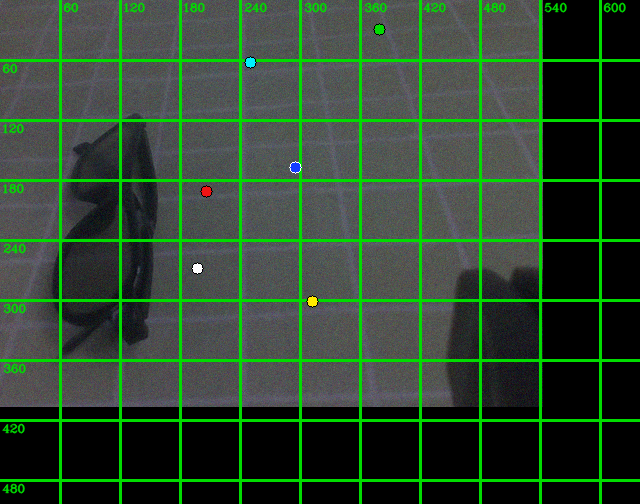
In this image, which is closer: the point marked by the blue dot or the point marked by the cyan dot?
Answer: The point marked by the blue dot.
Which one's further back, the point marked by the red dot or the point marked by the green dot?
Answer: The point marked by the green dot.
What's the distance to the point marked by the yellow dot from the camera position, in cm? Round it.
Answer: 31 centimetres.
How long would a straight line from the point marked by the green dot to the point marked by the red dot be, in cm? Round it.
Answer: 20 centimetres.
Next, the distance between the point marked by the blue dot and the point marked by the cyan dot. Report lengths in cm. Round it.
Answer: 13 centimetres.
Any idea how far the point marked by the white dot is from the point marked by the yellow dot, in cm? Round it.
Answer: 5 centimetres.
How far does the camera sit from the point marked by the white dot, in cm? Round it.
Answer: 32 centimetres.
